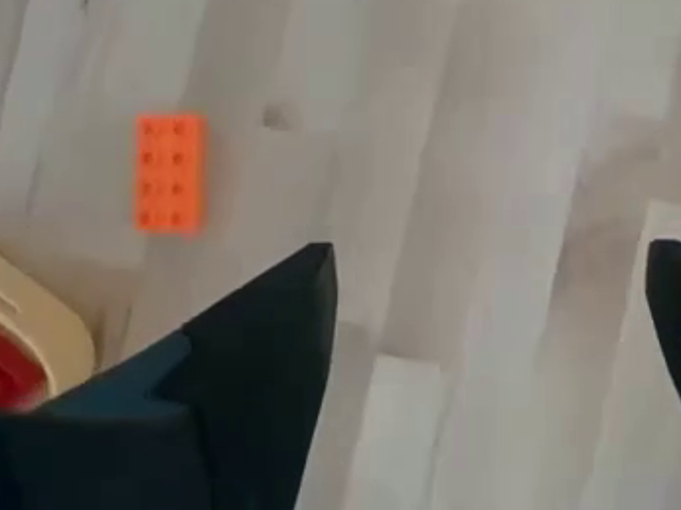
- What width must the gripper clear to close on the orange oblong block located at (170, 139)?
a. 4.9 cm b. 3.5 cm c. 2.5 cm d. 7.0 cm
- b
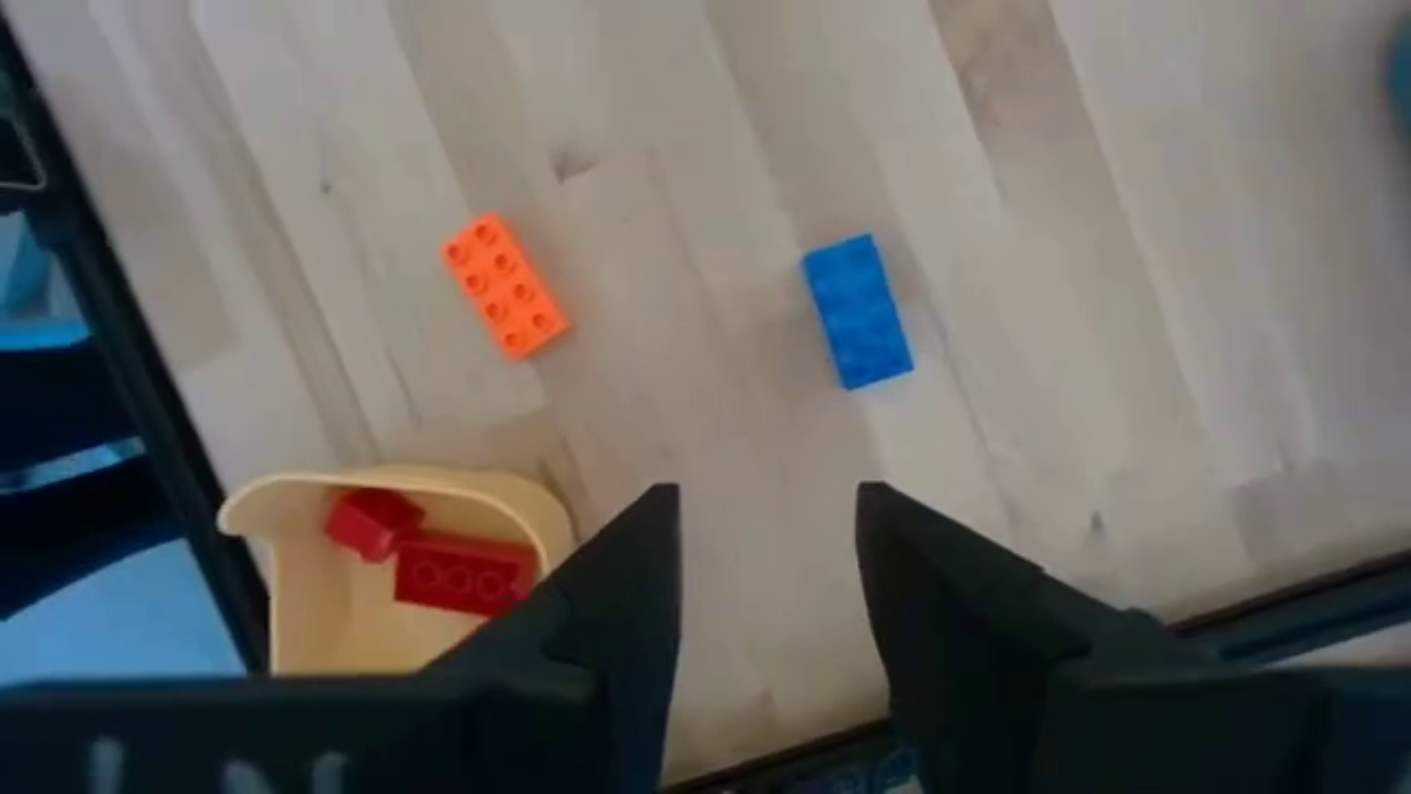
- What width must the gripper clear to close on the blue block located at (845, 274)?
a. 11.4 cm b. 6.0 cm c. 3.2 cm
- c
